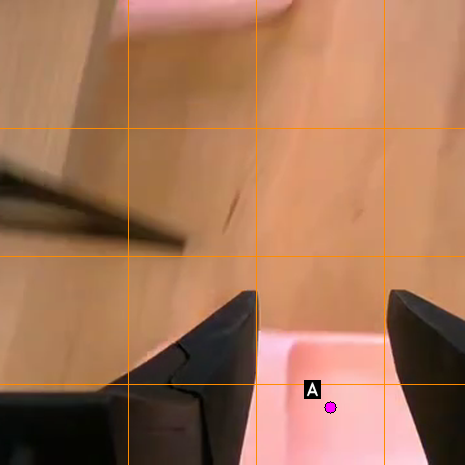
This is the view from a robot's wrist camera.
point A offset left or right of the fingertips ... right: 2.5 cm
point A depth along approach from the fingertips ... 12.1 cm
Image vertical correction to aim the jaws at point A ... down
